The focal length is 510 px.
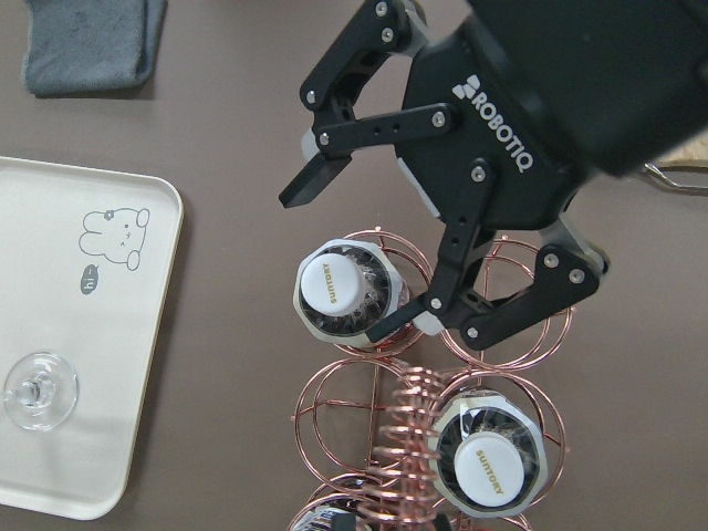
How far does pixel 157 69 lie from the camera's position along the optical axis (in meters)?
0.51

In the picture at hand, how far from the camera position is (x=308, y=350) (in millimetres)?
457

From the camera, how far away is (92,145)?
19.66 inches

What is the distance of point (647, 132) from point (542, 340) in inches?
13.41

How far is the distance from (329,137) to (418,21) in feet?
0.18

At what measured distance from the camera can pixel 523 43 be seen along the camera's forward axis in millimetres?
142

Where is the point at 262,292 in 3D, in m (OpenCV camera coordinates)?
(-0.083, 0.022, 0.467)

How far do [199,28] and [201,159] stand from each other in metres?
0.14

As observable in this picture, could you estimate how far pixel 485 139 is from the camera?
17.5 centimetres

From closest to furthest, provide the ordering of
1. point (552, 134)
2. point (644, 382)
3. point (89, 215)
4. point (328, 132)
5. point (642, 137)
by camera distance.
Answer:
point (642, 137)
point (552, 134)
point (328, 132)
point (644, 382)
point (89, 215)

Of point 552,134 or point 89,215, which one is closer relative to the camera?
point 552,134

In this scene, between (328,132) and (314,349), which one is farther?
(314,349)

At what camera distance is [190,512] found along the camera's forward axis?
44.0cm

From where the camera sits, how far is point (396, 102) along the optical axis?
49.0 cm

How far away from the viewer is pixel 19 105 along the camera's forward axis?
1.675 ft

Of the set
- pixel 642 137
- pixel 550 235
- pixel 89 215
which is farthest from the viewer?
pixel 89 215

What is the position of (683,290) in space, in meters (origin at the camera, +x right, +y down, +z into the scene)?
(0.287, 0.019, 0.448)

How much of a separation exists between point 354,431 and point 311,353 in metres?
0.08

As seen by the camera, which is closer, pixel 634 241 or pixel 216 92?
pixel 634 241

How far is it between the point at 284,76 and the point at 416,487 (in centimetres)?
38.5

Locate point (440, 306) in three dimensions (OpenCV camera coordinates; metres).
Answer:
(0.035, 0.015, 0.207)

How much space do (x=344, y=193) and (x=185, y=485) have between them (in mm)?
293

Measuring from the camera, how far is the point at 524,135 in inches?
6.56
